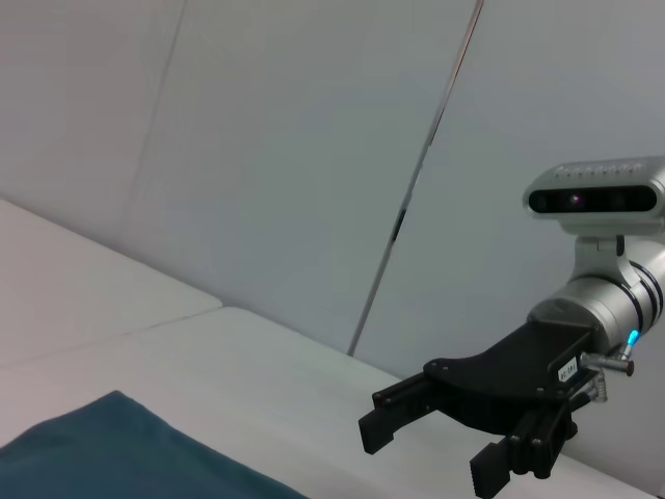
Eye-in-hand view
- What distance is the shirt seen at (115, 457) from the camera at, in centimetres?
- 41.2 centimetres.
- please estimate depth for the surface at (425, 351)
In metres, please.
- 0.801 metres.
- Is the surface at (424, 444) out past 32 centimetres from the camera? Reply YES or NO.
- YES.
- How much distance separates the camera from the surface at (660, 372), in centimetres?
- 70.9 centimetres.
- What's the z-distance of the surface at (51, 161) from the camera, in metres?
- 0.955 metres.
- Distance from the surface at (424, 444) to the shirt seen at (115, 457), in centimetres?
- 31.2 centimetres.
